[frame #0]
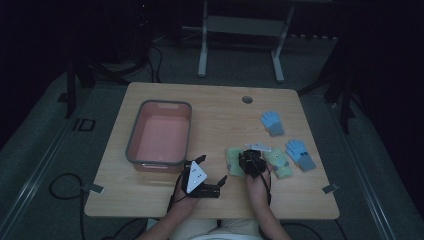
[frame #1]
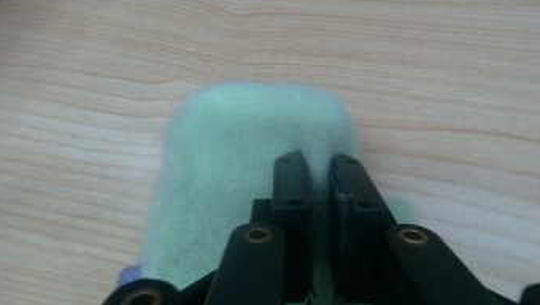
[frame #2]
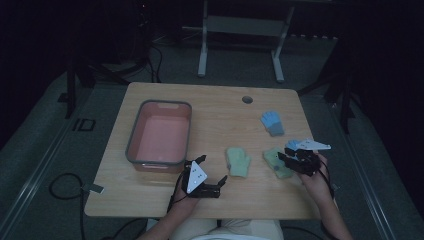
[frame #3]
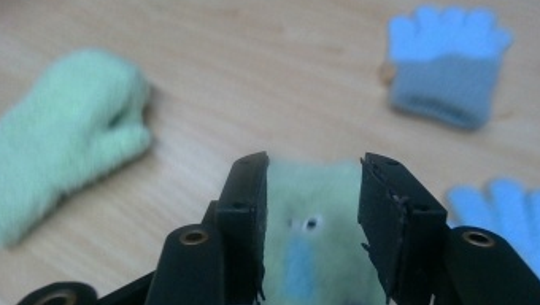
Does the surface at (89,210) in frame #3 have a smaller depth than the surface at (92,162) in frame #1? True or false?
False
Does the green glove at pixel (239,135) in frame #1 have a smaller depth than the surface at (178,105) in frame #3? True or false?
True
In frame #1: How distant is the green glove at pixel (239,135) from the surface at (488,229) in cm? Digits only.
8.6
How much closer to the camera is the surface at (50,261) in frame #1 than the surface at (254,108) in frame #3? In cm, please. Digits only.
10.1
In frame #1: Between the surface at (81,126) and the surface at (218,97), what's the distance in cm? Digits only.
7.1
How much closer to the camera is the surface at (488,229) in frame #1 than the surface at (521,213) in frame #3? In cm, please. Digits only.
5.6
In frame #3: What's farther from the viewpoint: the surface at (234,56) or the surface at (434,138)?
surface at (234,56)
